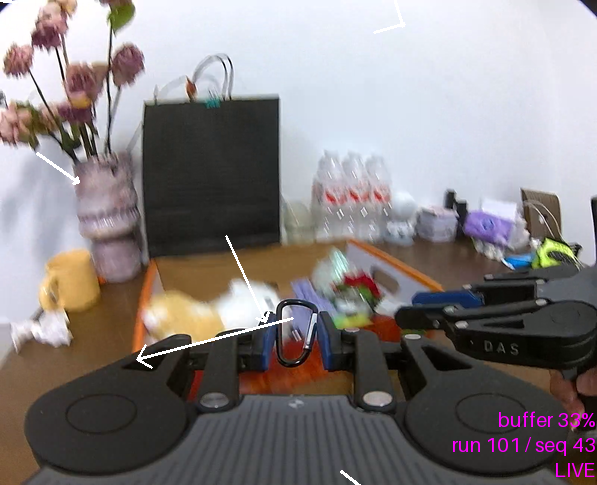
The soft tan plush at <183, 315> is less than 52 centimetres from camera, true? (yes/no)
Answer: yes
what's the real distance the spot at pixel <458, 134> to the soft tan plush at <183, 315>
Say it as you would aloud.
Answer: ninety-one centimetres
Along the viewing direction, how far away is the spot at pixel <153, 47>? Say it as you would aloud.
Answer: forty-two centimetres
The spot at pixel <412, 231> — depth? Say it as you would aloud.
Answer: seventy-nine centimetres
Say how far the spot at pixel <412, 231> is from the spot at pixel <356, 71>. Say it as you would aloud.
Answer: forty-eight centimetres
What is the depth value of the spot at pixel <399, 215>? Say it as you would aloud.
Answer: sixty-seven centimetres
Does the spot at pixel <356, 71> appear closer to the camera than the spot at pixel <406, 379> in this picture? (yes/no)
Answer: no
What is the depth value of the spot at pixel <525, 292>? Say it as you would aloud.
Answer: fifteen centimetres
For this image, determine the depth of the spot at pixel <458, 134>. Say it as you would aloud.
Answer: seventy-three centimetres
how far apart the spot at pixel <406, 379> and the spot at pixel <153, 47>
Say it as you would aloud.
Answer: sixty-eight centimetres
